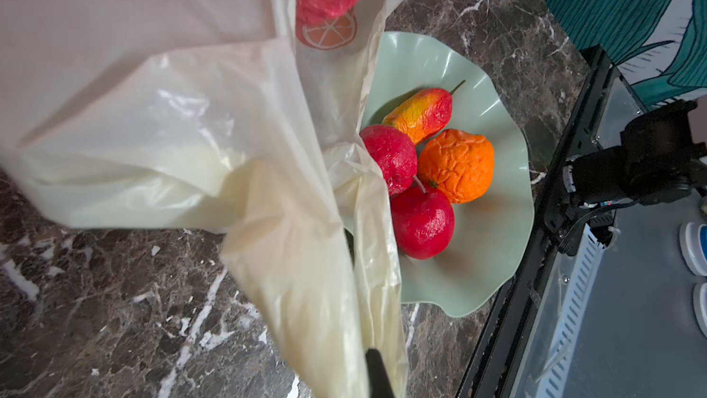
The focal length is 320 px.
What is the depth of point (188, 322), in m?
0.22
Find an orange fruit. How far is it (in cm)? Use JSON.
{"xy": [458, 155], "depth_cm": 27.8}
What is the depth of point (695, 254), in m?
0.54
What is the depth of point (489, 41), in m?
0.44
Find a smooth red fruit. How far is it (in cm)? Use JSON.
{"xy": [420, 211], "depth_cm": 25.6}
